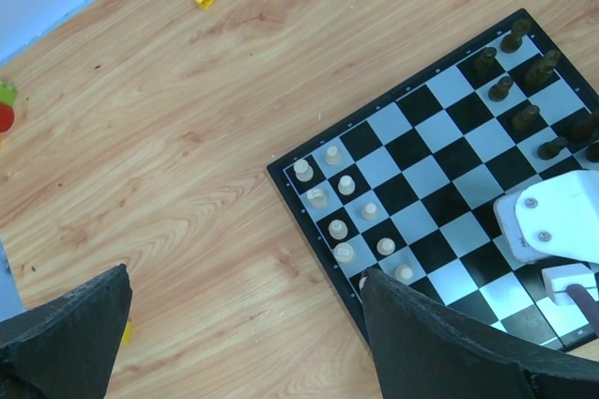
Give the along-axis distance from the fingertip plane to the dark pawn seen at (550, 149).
0.190 m along the approach axis.
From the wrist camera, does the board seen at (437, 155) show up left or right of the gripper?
It's right for the board.
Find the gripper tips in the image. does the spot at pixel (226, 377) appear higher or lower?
The spot at pixel (226, 377) is lower in the image.
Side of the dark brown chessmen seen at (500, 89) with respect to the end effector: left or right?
Right, that's it.
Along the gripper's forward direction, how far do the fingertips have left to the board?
Something like 0.214 m.
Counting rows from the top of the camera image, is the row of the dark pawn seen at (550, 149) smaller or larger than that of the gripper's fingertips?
The row number is smaller for the dark pawn seen at (550, 149).
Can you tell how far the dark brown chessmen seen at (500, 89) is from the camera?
That's 0.356 m.
